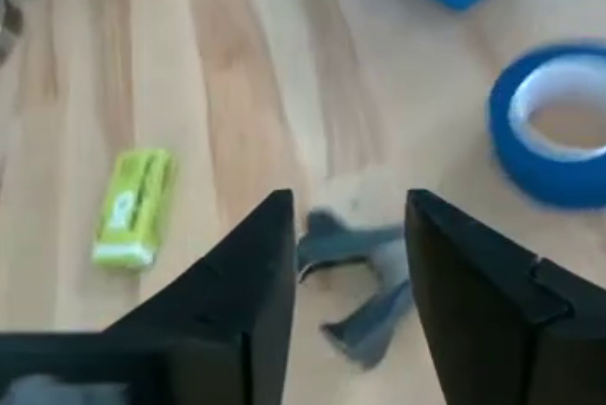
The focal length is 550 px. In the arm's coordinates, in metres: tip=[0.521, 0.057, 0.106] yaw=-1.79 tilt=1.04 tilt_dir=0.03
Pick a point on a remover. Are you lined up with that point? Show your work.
Remover: pixel (371, 326)
Going straight down, the gripper lands at: (461, 350)
Gap right in the image ≈ -0.027 m
Gap up in the image ≈ 0.007 m
Image right, in the arm's axes = (cos(yaw), sin(yaw)) = (cos(-1.79), sin(-1.79)) = (-0.217, -0.976)
Image up, in the arm's axes = (-sin(yaw), cos(yaw)) = (0.976, -0.217)
Move = gap right × image right + gap up × image up = -0.027 × (-0.217, -0.976) + 0.007 × (0.976, -0.217) = (0.013, 0.025) m
Target = tip + move = (0.521, 0.057) + (0.013, 0.025) = (0.534, 0.082) m
Distance to move = √(0.013² + 0.025²) = 0.028 m
Lined up (within 0.02 m)? 0.028 ≥ 0.02, so no
